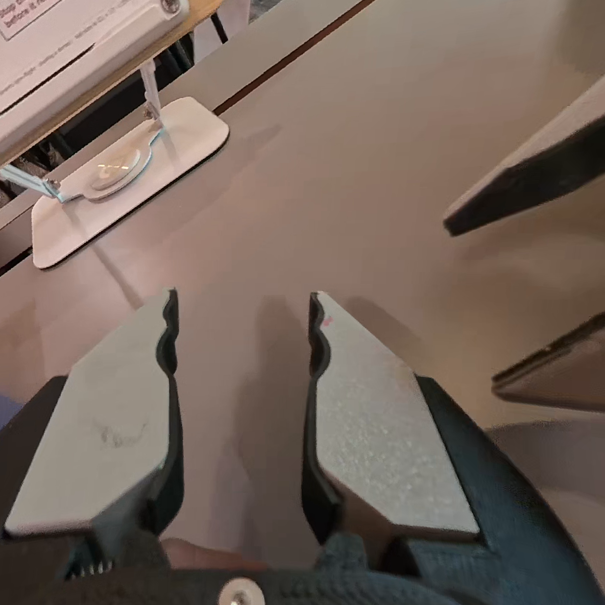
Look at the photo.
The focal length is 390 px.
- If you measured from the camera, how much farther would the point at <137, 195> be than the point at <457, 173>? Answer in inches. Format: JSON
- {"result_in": 4.4}
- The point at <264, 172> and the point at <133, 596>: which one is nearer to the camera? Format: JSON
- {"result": "point at <133, 596>"}
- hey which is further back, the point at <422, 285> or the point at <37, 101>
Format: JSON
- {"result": "point at <37, 101>"}
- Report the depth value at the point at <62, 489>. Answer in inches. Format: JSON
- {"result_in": 2.4}
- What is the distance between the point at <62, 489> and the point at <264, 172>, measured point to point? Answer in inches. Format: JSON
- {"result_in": 11.2}
